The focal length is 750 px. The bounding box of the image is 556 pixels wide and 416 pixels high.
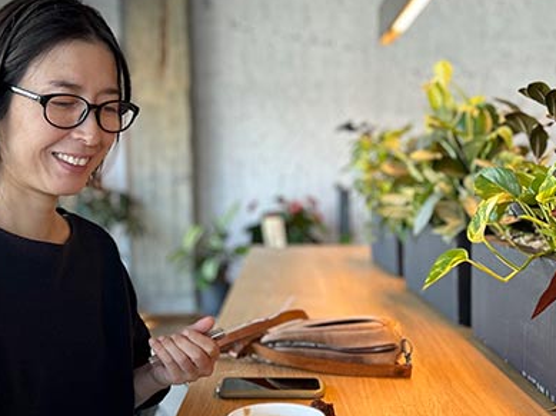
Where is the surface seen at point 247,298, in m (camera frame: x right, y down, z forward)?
(-0.09, 0.27, 2.20)

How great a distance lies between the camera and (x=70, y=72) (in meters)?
1.13

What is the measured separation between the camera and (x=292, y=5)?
696 centimetres

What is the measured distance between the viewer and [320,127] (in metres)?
6.93

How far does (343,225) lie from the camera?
6.52 metres

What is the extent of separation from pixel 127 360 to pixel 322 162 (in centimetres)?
572

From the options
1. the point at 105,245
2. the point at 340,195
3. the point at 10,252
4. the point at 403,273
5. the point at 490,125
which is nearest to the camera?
the point at 10,252

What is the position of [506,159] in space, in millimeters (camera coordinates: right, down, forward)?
(524, -110, 1734)

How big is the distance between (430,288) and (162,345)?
0.94 m

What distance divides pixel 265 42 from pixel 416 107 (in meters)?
1.52

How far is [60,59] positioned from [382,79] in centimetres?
599

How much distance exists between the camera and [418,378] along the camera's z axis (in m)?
1.38

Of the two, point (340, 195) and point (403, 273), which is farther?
point (340, 195)

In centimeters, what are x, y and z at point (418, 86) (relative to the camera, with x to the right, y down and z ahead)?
(128, -111, 693)

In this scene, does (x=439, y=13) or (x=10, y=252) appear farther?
(x=439, y=13)

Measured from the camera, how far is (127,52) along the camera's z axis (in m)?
6.73

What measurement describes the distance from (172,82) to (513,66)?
3.09m

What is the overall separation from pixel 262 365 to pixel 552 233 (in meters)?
0.71

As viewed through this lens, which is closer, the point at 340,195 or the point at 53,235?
the point at 53,235

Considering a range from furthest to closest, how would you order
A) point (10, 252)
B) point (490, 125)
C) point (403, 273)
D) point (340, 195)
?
point (340, 195) > point (403, 273) > point (490, 125) > point (10, 252)

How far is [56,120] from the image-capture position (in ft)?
3.73

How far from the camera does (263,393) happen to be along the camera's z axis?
124cm

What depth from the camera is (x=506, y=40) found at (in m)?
6.88
